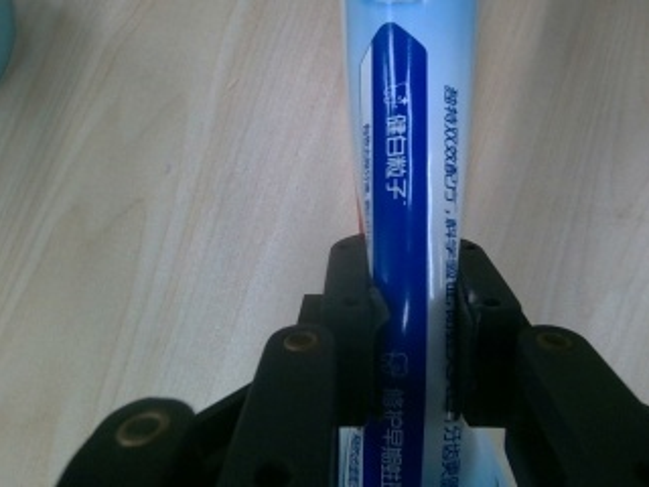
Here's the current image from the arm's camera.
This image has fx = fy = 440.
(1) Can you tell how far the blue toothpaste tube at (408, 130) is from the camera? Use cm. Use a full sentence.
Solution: From the viewpoint of this photo, the blue toothpaste tube at (408, 130) is 7.8cm away.
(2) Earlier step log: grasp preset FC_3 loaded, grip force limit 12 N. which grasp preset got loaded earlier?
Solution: The grasp preset loaded earlier was FC_3.
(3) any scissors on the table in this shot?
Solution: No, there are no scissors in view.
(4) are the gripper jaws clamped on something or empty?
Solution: Clamped on something
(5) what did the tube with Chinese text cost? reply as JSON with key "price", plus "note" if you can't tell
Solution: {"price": null, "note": "can't tell the price from the photo"}
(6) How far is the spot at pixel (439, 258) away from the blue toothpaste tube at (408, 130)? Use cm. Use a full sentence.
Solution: The segment joining the spot at pixel (439, 258) and the blue toothpaste tube at (408, 130) has a length of 2.4cm.
